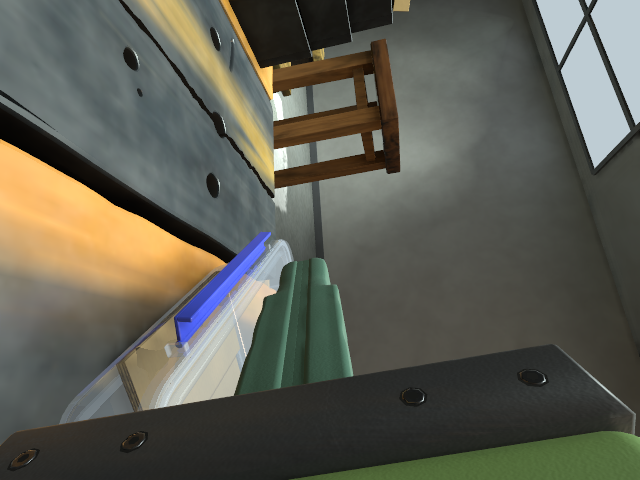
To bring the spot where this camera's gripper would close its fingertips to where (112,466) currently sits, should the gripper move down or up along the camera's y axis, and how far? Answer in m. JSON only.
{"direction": "down", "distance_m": 0.017}

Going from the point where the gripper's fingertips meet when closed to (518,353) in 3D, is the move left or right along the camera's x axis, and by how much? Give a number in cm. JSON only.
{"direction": "right", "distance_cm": 4.4}

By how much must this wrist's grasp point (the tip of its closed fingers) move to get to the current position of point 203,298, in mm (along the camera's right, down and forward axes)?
(-59, 12, 23)

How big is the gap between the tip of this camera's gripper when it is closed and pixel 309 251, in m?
4.047

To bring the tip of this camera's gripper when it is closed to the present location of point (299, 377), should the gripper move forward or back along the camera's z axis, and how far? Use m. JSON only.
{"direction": "back", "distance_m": 0.091}

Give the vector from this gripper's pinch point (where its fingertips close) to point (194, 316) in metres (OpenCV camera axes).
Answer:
(-0.059, 0.018, 0.006)

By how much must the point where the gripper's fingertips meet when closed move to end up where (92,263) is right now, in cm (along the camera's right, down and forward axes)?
(-13.4, -0.7, 4.2)

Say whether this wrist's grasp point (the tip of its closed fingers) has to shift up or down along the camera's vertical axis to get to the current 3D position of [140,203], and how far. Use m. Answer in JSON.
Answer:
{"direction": "up", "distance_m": 0.050}

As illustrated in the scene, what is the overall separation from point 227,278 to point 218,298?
0.015 meters

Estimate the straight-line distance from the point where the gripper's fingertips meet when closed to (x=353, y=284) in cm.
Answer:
421.7

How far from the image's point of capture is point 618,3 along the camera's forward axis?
316.4 centimetres

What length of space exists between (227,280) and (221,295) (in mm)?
16

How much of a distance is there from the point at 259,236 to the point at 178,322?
13.7 cm

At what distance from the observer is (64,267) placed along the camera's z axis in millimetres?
207

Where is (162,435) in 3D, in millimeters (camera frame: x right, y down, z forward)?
(-28, 35, 66)

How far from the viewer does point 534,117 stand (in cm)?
449.7

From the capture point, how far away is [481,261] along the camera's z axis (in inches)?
161.90

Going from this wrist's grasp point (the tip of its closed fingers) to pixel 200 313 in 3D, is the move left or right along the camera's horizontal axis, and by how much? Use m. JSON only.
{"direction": "left", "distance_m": 0.063}

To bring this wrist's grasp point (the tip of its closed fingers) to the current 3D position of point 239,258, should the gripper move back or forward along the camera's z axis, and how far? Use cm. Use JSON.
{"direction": "forward", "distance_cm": 8.2}

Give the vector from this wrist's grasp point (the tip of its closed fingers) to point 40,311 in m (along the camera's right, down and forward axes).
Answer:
(-0.138, 0.016, 0.005)
